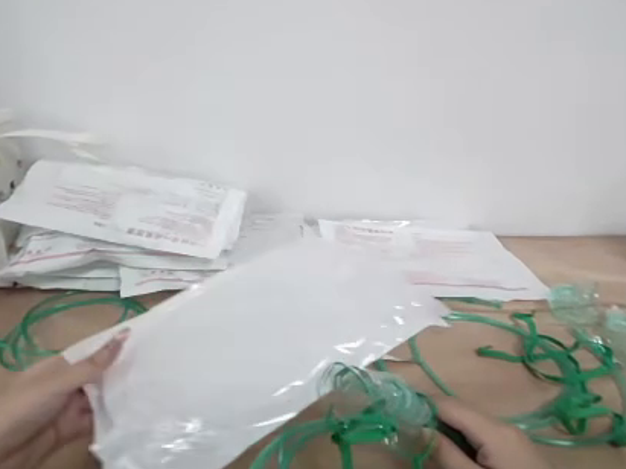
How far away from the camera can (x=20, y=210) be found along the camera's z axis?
0.497 metres

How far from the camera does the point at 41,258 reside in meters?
0.504

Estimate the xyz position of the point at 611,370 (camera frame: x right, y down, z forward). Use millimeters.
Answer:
(252, 142, 488)

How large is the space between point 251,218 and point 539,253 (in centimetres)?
37.7

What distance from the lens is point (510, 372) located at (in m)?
0.485

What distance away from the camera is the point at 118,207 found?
0.521 meters

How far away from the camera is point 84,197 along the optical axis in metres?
0.510

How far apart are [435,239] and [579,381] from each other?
265 mm

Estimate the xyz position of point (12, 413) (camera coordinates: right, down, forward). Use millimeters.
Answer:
(-177, 133, 309)

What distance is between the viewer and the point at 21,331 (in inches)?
19.65

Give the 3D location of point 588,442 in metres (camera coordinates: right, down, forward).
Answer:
(0.198, 0.190, 0.436)

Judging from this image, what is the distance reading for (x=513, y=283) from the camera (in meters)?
0.603

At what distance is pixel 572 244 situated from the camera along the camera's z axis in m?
0.703

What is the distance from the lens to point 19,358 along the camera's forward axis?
18.51 inches
